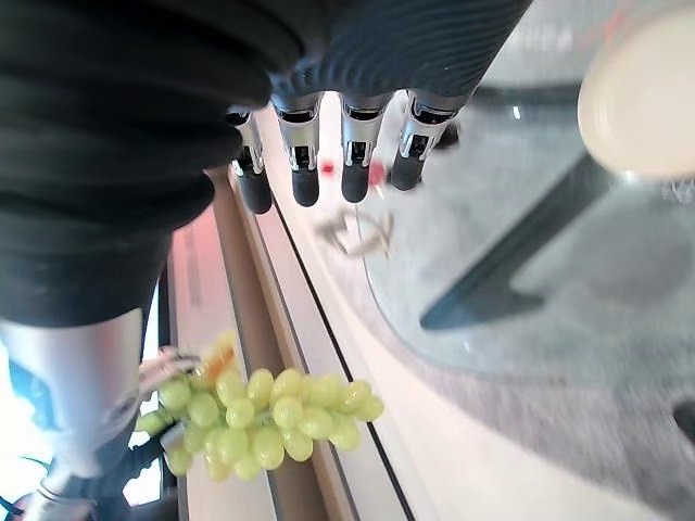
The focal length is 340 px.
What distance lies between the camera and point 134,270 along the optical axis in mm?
71

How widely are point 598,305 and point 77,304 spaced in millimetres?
548

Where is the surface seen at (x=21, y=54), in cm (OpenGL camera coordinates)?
(-3.1, 2.2, -3.4)

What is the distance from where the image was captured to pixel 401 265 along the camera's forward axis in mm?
747

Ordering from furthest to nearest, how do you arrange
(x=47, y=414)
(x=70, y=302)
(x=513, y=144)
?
(x=513, y=144)
(x=47, y=414)
(x=70, y=302)

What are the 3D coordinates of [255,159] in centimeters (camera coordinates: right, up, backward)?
(-3.6, 5.7, -16.8)

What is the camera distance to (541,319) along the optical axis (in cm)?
50.9

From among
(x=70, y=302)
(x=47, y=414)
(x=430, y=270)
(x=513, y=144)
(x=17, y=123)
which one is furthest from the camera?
(x=430, y=270)

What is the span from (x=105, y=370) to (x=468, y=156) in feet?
2.00

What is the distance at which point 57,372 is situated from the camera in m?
0.10

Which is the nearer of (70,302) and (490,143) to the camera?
(70,302)

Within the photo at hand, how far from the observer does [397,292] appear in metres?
0.77

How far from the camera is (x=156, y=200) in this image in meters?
0.06

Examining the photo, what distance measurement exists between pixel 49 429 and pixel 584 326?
0.56 metres

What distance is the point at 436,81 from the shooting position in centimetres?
8.9

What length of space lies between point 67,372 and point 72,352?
0.138 feet

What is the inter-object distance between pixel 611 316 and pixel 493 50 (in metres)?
0.48

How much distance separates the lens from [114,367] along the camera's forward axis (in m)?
0.11

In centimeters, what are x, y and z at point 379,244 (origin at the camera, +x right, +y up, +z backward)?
(10.9, 7.1, -76.8)

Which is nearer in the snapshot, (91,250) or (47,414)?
(91,250)

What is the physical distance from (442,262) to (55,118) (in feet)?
2.14

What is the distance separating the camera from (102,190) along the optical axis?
0.05m

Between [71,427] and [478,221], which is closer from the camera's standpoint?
[71,427]
